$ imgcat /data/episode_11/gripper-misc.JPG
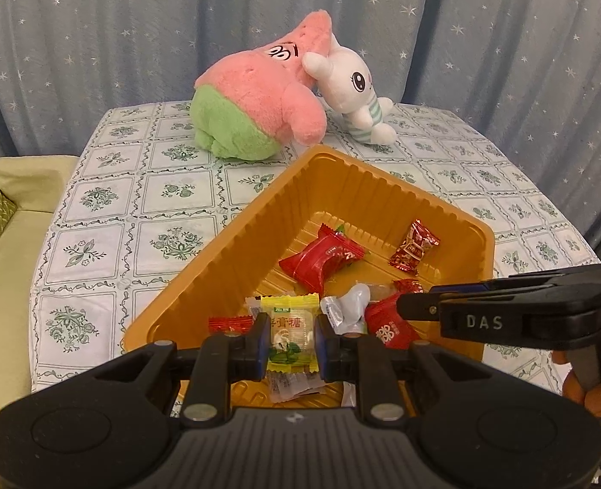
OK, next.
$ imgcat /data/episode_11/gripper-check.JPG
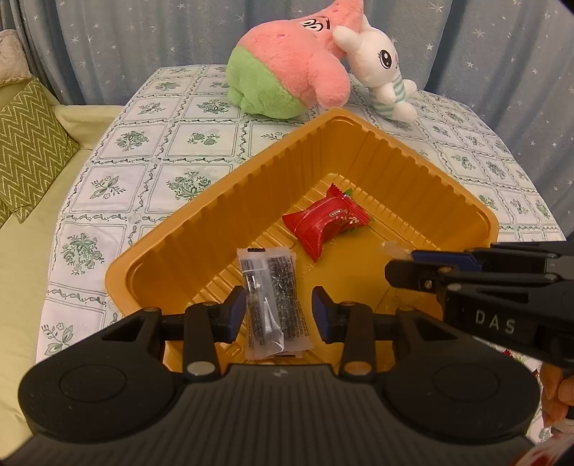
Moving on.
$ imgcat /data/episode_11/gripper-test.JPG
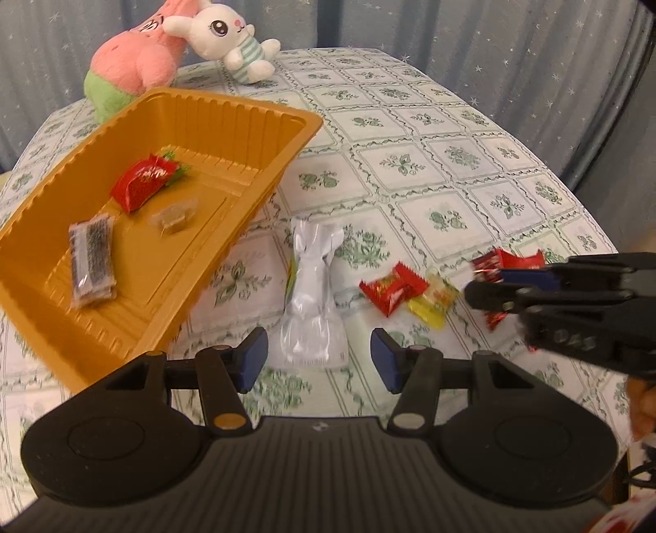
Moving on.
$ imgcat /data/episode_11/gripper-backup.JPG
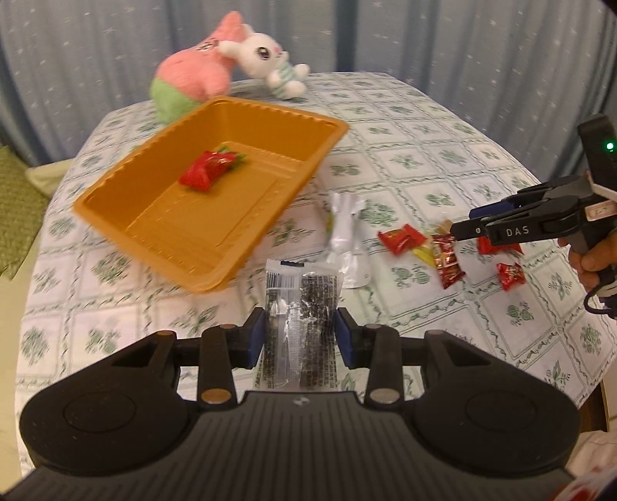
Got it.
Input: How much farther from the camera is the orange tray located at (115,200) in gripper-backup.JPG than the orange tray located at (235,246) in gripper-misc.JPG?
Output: 4.4 cm
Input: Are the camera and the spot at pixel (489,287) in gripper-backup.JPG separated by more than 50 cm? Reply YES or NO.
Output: NO
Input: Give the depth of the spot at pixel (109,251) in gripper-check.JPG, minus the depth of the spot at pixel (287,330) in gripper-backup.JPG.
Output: 7.6 cm
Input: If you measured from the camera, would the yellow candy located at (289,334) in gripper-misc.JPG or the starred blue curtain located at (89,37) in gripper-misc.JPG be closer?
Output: the yellow candy
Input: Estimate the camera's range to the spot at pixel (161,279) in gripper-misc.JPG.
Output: roughly 26.8 cm
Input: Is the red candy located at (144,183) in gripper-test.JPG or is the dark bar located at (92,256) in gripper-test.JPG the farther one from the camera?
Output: the red candy
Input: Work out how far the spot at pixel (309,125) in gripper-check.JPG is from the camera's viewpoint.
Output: roughly 23.8 cm
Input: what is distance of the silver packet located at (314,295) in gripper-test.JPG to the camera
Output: roughly 19.8 cm
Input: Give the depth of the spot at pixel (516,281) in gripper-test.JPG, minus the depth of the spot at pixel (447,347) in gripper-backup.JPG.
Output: 9.1 cm
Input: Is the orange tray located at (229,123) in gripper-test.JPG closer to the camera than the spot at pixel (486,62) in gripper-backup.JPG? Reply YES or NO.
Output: YES
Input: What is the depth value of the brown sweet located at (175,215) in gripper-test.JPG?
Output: roughly 23.7 cm
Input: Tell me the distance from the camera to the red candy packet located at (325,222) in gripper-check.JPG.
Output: roughly 21.8 cm
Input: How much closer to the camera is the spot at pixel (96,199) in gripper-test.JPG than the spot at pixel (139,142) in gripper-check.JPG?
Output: 6.2 cm
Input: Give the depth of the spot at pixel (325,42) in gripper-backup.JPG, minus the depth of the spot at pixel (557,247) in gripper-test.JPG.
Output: 34.8 cm
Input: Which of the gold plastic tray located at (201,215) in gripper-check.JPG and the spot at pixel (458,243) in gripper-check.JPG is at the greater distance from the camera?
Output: the spot at pixel (458,243) in gripper-check.JPG
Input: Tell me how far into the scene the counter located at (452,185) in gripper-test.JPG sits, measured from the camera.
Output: roughly 31.1 cm
